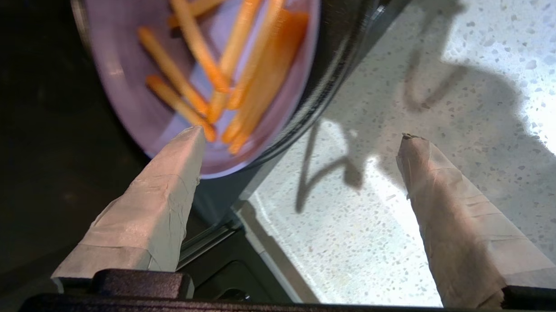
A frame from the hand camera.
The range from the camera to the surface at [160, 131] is 9 in.
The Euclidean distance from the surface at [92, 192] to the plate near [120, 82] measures 4 in.
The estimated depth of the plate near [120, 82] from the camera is 9 in.
